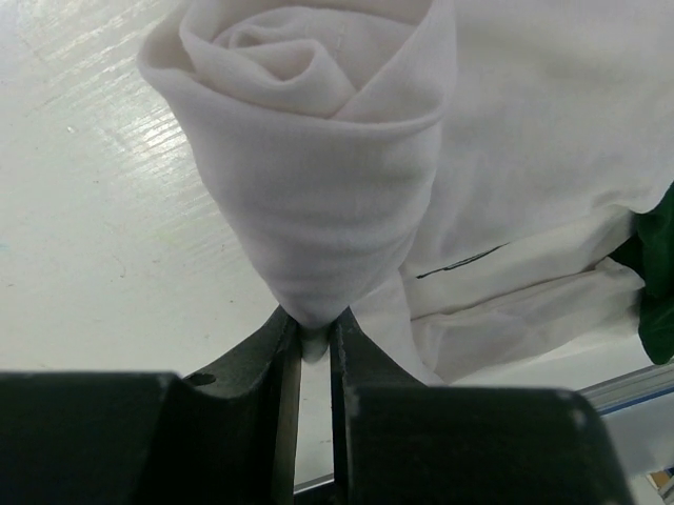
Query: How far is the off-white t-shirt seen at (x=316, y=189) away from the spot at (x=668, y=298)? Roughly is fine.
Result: 0.20 m
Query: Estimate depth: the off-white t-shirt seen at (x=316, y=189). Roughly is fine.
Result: 0.12 m
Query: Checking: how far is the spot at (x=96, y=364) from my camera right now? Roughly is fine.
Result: 0.21 m
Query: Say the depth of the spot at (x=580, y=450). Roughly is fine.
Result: 0.03 m
